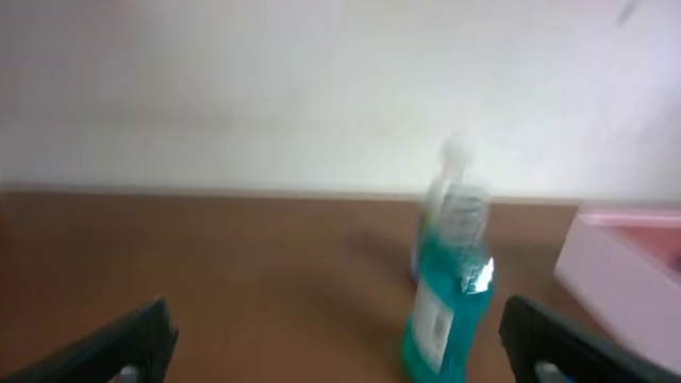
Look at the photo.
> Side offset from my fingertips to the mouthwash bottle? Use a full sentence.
To line the gripper up with the mouthwash bottle, it needs to move 7.9 cm to the right.
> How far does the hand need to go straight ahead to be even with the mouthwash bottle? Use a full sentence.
Looking down the gripper's axis, the fingertips are behind the mouthwash bottle by 12.2 cm.
